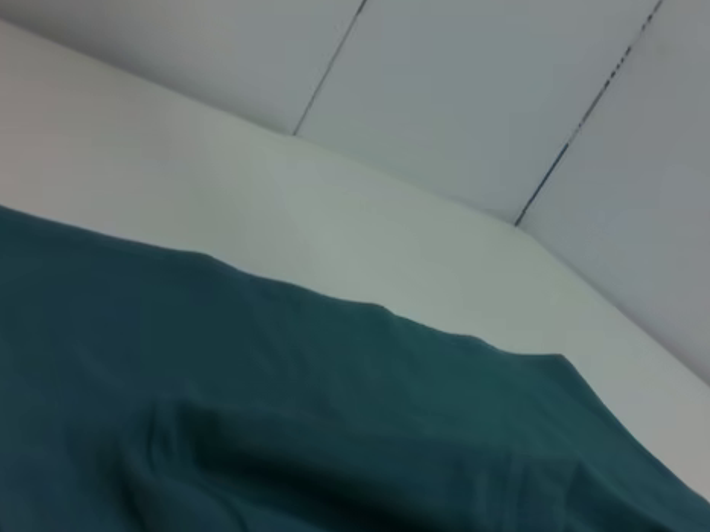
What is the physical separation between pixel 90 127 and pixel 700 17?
762 millimetres

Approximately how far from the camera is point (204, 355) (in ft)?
1.497

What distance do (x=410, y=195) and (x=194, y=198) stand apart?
0.438 m

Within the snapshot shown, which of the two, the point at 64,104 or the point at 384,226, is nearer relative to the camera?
the point at 64,104

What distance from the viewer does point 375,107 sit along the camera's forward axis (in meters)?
1.053

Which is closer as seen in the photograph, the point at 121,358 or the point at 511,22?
the point at 121,358

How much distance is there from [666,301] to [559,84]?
29.4 cm

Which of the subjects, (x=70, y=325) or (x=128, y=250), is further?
(x=128, y=250)

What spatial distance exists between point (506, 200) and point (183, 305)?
78.6 cm

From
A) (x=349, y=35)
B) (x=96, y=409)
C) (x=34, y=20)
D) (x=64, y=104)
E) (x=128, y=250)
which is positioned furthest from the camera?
(x=349, y=35)

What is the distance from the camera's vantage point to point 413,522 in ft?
1.307

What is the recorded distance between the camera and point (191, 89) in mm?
939

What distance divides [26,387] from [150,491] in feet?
0.217

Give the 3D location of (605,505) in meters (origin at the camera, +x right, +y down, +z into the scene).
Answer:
(0.134, 0.129, 0.503)

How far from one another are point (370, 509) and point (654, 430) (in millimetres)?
431

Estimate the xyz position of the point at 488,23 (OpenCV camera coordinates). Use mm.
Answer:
(150, -273, 1065)

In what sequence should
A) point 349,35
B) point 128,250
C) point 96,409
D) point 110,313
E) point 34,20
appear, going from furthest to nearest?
1. point 349,35
2. point 34,20
3. point 128,250
4. point 110,313
5. point 96,409

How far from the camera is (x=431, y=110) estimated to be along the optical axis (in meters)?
1.090

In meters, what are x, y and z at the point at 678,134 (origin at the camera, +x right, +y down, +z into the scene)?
(0.376, -0.152, 1.106)

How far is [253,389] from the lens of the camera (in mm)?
453

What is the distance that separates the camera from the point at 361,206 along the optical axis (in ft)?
2.960

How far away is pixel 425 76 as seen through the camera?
1062 millimetres

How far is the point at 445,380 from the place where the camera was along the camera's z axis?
0.599 meters
